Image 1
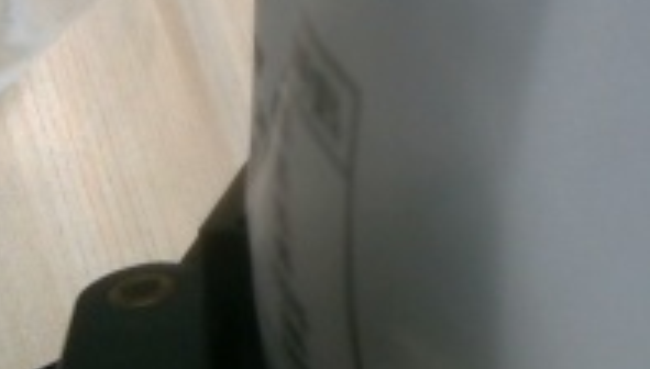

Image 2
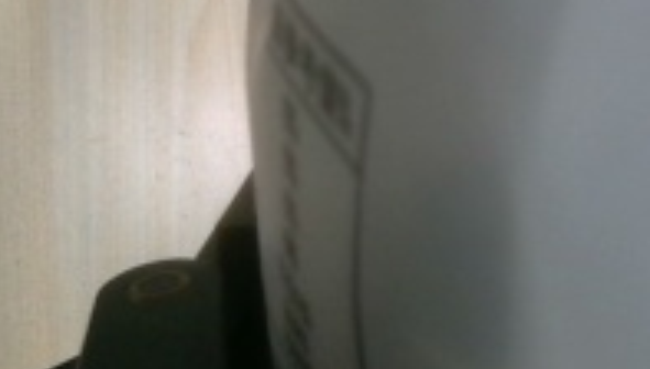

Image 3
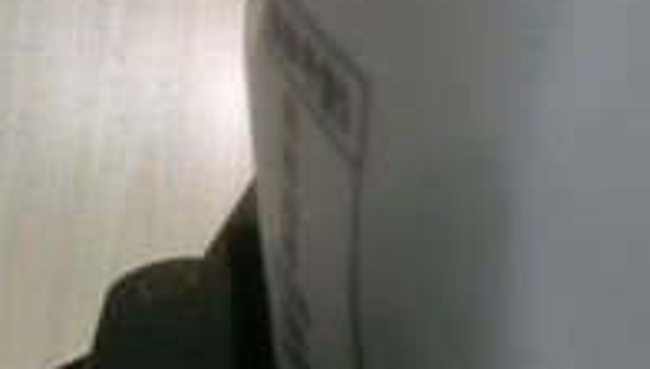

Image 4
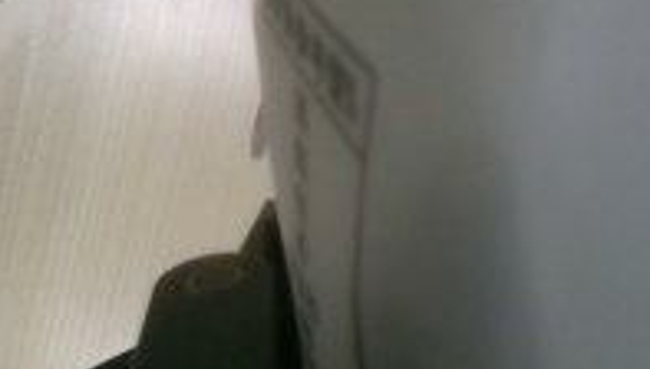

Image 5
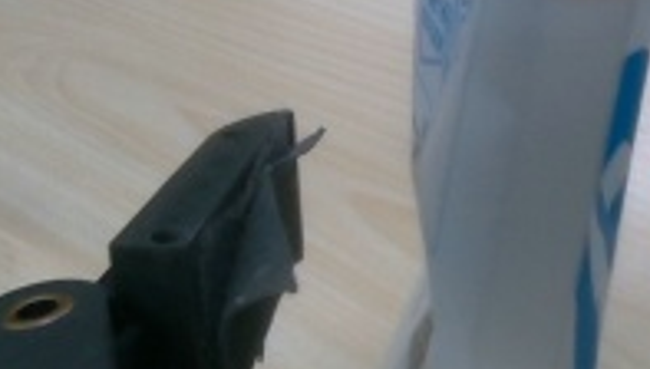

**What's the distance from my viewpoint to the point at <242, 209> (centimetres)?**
8.3

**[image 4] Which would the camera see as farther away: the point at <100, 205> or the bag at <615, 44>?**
point at <100, 205>

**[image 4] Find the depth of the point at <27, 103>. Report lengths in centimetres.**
22.3

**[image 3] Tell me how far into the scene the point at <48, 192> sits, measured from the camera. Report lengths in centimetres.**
19.1

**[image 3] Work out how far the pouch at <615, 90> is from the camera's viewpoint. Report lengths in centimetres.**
4.6

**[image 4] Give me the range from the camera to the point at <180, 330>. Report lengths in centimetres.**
7.6

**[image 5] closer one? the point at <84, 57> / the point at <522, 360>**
point at <522, 360>

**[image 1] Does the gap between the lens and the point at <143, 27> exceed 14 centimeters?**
Yes

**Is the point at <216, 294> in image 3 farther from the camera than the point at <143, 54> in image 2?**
No

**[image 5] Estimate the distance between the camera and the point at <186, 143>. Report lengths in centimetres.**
28.0

